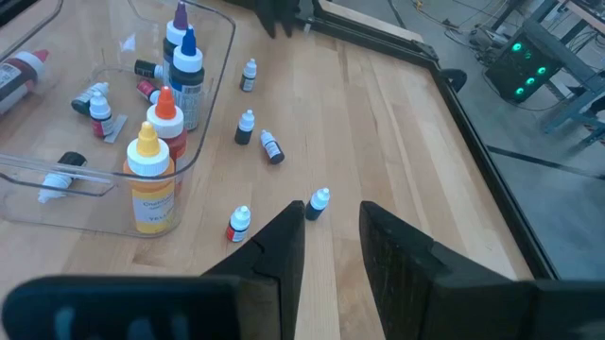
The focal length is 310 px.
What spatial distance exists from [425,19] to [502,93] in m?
1.393

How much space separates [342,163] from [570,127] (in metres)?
3.966

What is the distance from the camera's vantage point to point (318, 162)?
39.9 cm

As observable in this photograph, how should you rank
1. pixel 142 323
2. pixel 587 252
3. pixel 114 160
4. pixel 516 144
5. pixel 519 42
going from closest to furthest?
pixel 142 323 < pixel 114 160 < pixel 587 252 < pixel 516 144 < pixel 519 42

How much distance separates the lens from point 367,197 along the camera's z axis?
0.388 metres

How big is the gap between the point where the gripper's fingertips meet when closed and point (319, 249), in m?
0.220

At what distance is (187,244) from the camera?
0.277 meters

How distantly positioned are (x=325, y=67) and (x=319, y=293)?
1.350ft

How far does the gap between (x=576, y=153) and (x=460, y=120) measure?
10.453 ft

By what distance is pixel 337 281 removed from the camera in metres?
0.302

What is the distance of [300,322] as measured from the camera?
0.874ft

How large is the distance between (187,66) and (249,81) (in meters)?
0.148

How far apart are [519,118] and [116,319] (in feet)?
11.889

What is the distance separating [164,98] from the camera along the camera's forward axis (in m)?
0.225

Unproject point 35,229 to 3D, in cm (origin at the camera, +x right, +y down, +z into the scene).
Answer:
(-21.4, 4.9, 24.3)

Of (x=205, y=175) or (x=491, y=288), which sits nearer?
(x=491, y=288)

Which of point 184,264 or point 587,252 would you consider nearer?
point 184,264

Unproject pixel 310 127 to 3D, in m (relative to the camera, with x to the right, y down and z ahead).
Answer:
(0.011, -0.061, 0.441)

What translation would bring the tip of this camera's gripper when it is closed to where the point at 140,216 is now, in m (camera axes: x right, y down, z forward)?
(-0.139, 0.019, 0.132)

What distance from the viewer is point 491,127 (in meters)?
2.612

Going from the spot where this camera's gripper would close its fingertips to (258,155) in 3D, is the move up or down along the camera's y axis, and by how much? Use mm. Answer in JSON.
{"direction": "up", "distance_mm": 35}

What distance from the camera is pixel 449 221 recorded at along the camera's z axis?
1.355 feet

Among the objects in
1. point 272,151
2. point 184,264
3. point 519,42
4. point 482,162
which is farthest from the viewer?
point 519,42

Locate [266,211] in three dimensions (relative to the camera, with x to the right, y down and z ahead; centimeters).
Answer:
(-3.9, 4.4, 32.6)

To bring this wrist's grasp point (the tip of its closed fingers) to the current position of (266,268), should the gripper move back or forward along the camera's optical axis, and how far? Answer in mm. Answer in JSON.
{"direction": "back", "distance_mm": 48}

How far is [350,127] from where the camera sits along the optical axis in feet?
1.544

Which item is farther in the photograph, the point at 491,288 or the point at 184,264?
the point at 184,264
